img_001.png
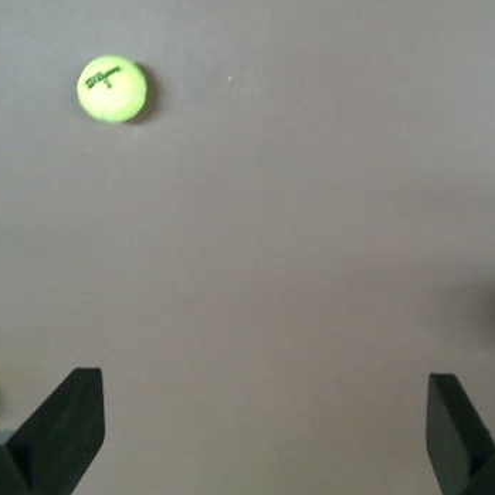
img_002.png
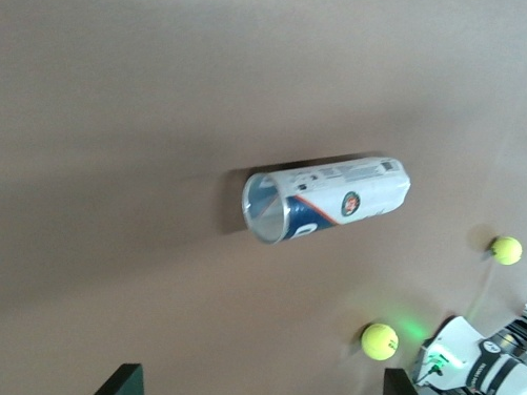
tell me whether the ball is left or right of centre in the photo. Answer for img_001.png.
left

